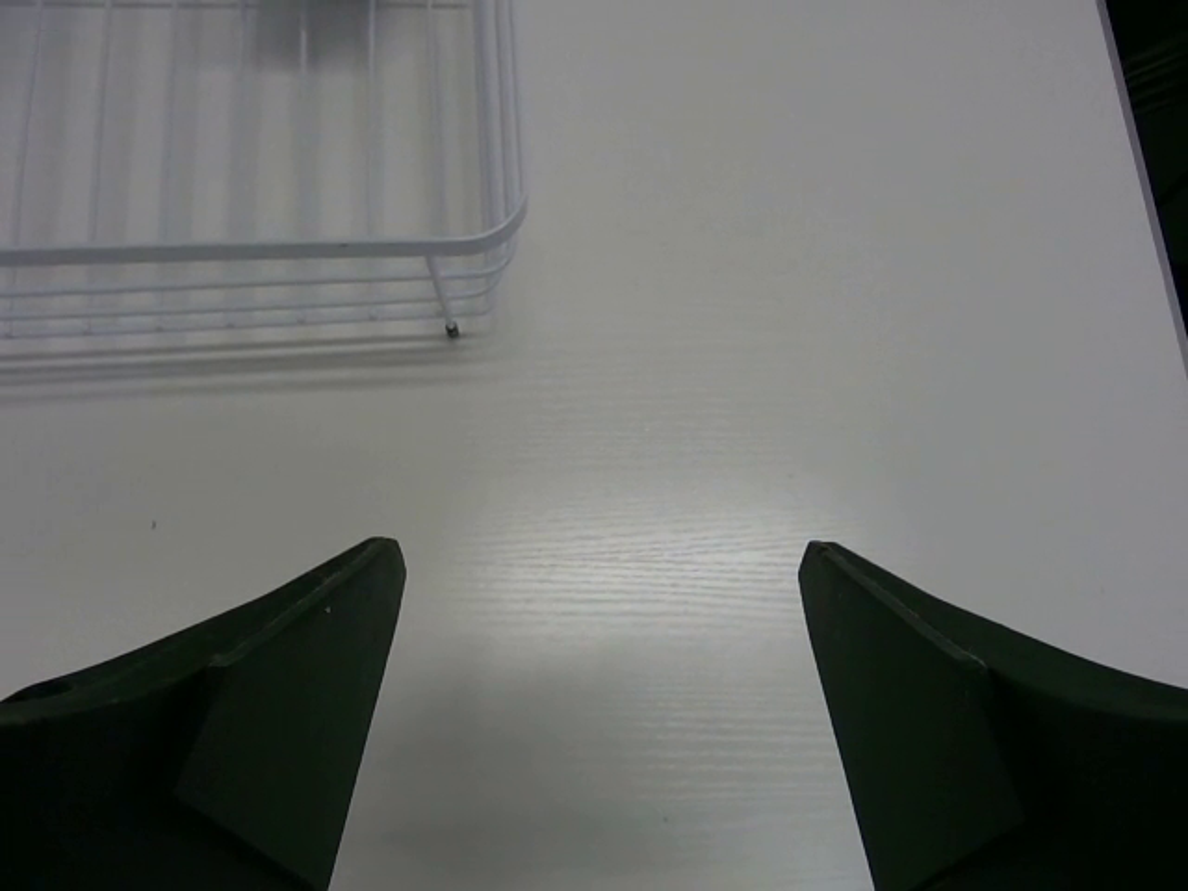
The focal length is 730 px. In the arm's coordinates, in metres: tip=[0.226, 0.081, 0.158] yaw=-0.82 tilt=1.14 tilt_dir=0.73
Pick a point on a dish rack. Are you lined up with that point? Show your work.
Dish rack: pixel (225, 166)
Going straight down, the gripper lands at: (576, 619)
Error right in the picture: about -0.172 m
Error up in the picture: about 0.215 m
Picture right, in the arm's axes = (cos(yaw), sin(yaw)) = (cos(-0.82), sin(-0.82)) = (0.682, -0.731)
Picture up, in the arm's axes = (-sin(yaw), cos(yaw)) = (0.731, 0.682)
Move = error right * picture right + error up * picture up = -0.172 * (0.682, -0.731) + 0.215 * (0.731, 0.682) = (0.040, 0.272) m
New position = tip + move = (0.226, 0.081) + (0.040, 0.272) = (0.266, 0.353) m
Distance to move = sqrt(0.040^2 + 0.272^2) = 0.275 m
Lined up (within 0.02 m)? 0.275 >= 0.02, so no
